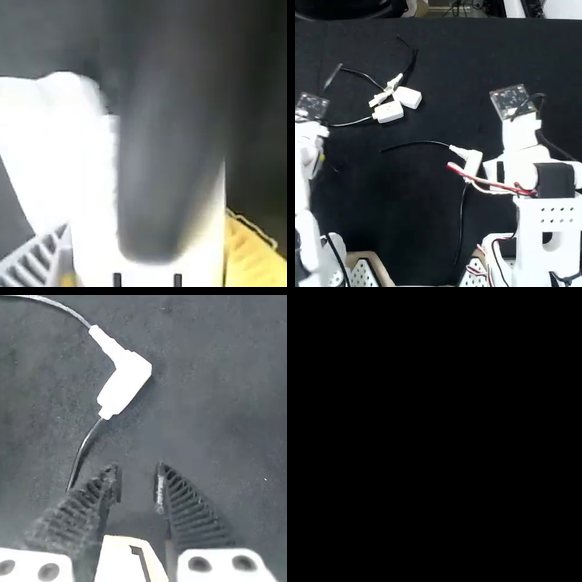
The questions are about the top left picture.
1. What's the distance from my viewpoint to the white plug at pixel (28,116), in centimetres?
12.6
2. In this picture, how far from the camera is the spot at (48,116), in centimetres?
13.1
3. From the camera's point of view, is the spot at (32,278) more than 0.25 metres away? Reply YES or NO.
NO
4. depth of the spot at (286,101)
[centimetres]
14.7
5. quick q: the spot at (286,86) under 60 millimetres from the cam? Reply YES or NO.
NO
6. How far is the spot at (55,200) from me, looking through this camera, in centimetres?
14.3
